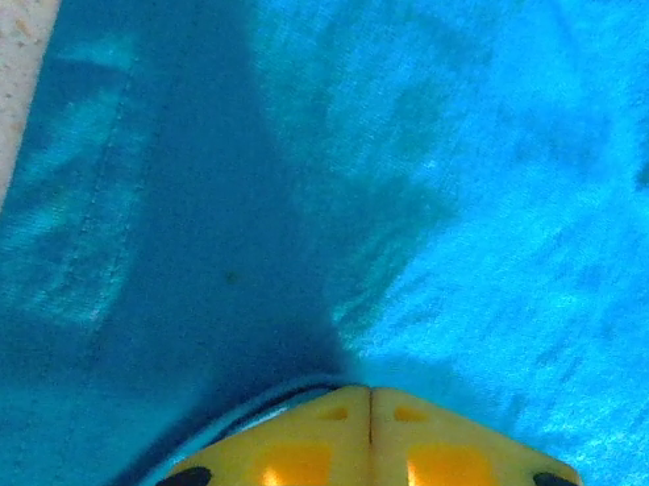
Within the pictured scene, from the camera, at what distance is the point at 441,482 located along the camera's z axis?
71mm

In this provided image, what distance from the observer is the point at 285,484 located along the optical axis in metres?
0.07

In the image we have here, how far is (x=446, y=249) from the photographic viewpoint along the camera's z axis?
0.11 m

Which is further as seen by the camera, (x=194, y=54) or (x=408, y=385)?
(x=408, y=385)

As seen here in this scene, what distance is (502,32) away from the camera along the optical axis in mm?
100

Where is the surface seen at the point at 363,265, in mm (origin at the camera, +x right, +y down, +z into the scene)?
(8, 5, 106)

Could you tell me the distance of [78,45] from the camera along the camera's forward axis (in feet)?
0.27

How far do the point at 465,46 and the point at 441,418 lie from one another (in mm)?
70

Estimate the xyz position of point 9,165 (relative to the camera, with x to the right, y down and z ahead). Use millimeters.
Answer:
(-50, -12, 85)

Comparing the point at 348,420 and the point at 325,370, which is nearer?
the point at 348,420

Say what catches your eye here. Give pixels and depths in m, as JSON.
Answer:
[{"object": "t-shirt", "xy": [495, 150], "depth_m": 0.108}]

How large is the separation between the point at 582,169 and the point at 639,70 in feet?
0.08

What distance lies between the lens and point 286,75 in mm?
92

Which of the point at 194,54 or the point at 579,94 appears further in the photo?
the point at 579,94

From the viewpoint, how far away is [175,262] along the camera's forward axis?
9.5cm

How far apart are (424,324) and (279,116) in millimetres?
56

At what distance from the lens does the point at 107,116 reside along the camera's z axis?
8.6cm

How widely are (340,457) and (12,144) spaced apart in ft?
0.23
